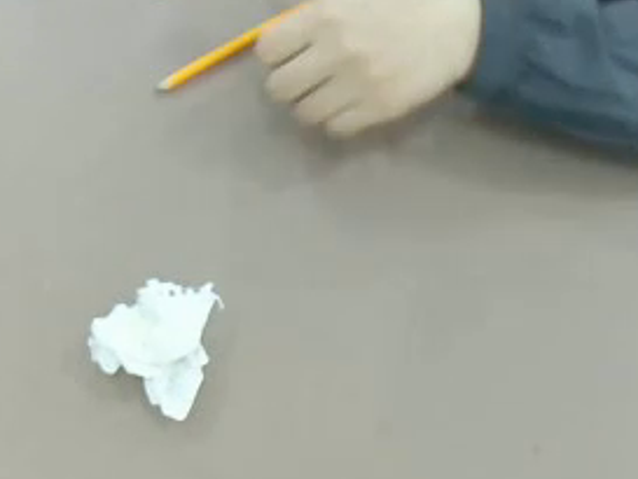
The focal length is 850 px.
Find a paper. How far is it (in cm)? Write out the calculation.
Position in the image: (146, 337)
Endpoints: (91, 326), (207, 355)
Span in pixels = √((207 − 91)² + (355 − 326)²) = 120 px
Physical span ≈ 6.6 cm
Distance from the camera = focal length × physical span ÷ span in pixels = 850 × 6.6 ÷ 120 = 46.8 cm
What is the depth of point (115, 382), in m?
0.465
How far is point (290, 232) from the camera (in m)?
0.504
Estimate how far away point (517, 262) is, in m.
0.510
